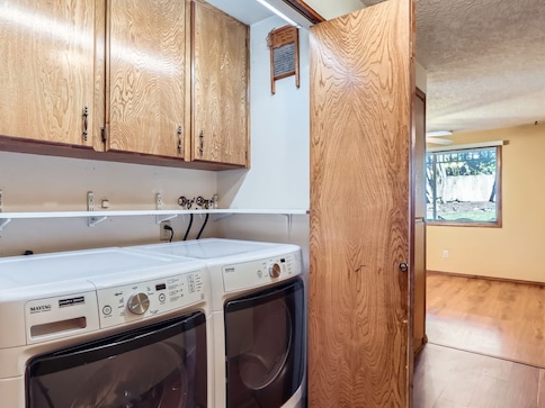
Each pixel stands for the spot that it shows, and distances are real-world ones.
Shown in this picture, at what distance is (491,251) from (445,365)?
3.59 meters

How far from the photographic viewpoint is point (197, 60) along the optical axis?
6.43ft

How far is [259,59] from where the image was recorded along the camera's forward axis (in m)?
2.25

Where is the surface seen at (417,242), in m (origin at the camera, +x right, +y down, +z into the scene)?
(1.14, 0.31, 2.92)

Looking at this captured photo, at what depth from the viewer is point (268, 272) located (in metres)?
1.57

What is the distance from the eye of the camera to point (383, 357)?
155 cm

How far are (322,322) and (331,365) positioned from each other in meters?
0.20

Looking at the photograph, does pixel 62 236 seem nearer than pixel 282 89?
Yes

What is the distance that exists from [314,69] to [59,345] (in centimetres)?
155

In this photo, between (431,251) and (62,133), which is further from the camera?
(431,251)

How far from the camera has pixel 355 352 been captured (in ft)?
5.30

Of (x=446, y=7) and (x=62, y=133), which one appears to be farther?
(x=446, y=7)

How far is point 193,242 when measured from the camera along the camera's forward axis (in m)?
2.09

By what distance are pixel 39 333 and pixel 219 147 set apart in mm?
1420

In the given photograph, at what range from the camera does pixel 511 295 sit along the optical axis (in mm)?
4785

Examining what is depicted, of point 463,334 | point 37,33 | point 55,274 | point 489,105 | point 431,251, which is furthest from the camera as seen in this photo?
point 431,251

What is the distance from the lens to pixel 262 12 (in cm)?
217

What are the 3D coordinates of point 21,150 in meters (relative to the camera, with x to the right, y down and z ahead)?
(-1.08, -0.23, 1.47)

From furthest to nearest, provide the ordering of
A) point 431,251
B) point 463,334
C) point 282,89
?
1. point 431,251
2. point 463,334
3. point 282,89

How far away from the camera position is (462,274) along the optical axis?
5851 mm

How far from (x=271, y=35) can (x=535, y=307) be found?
168 inches

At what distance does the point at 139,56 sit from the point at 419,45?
2.05 metres

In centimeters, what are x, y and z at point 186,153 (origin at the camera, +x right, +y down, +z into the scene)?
(-47, -27, 190)
